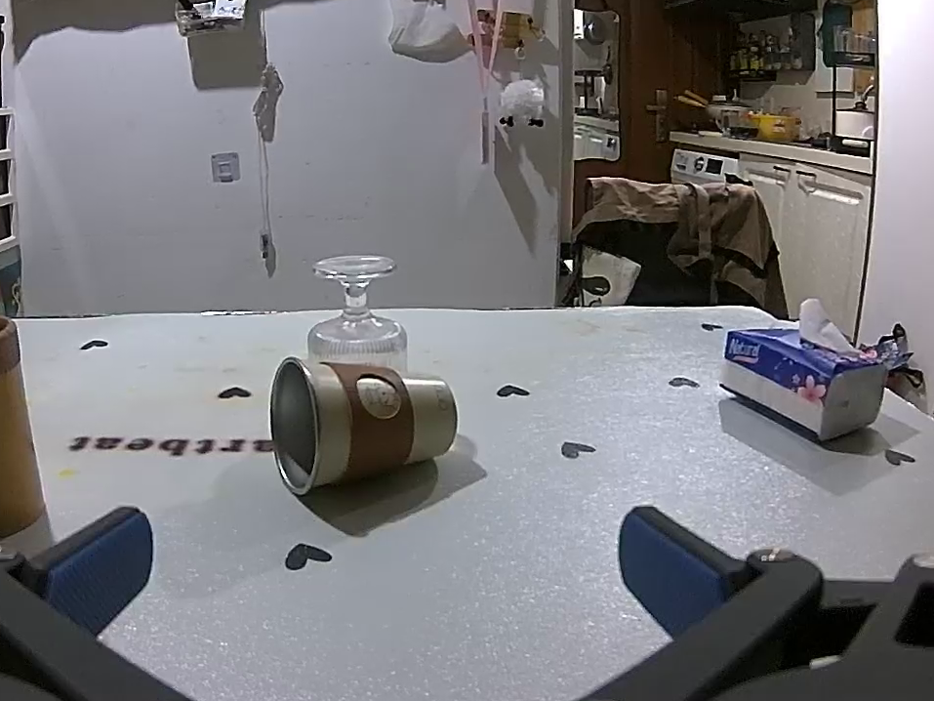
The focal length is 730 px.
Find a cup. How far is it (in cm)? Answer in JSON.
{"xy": [345, 424], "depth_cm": 42.5}
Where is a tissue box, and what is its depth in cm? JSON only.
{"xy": [817, 389], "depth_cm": 47.6}
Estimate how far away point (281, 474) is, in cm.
47.3
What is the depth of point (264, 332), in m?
0.785
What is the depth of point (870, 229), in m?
1.802
